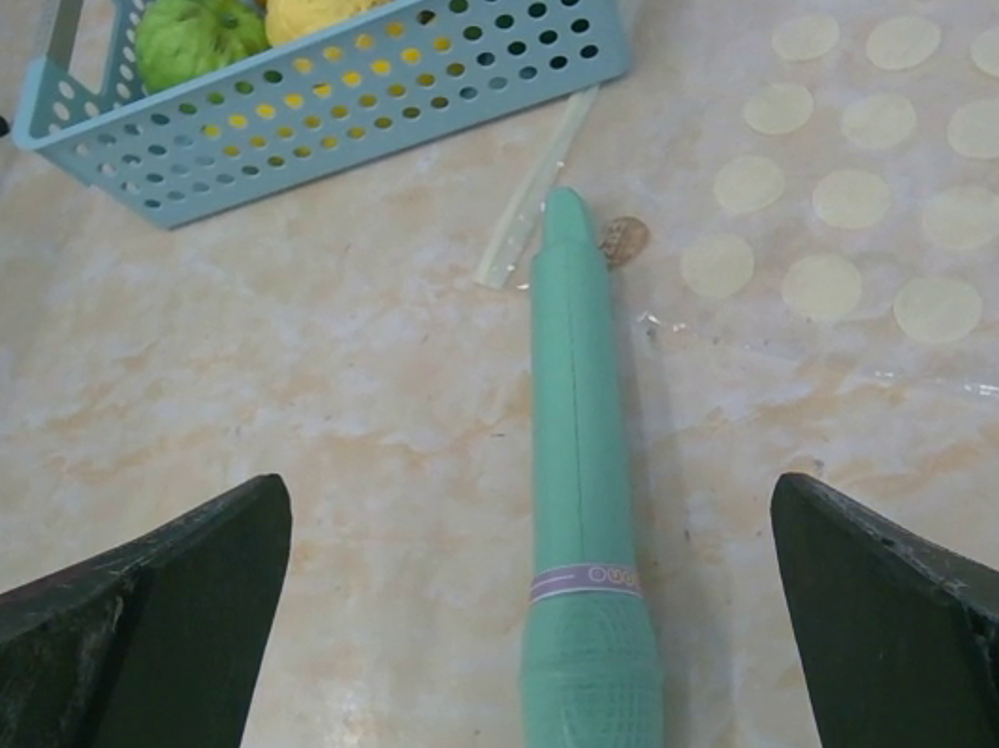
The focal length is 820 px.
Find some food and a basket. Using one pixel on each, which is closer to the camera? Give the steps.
Food: at (200, 32), depth ~ 40.4 cm
Basket: at (503, 38), depth ~ 35.7 cm
Compare the depths: 35.7 < 40.4
Answer: basket
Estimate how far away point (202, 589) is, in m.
0.109
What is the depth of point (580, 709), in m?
0.238
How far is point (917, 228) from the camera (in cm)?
31.4
